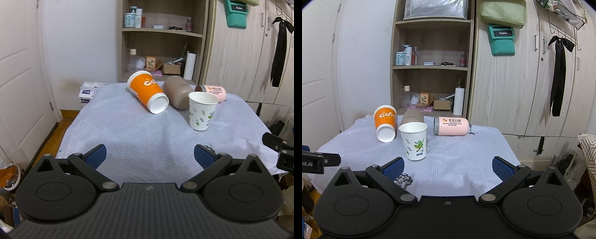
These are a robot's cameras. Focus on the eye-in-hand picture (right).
**Could you estimate how far pixel (487, 119) is from the camera (cm)?**
77.1 centimeters

**what depth is the cloth-covered table @ (458, 162) at
[cm]**
33.3 centimeters

**Compute the depth of the orange cup @ (385, 121) in camera coordinates. [cm]**
38.5 centimeters

**What's the depth of pixel (375, 152) in this frame (cm)?**
33.6 centimeters

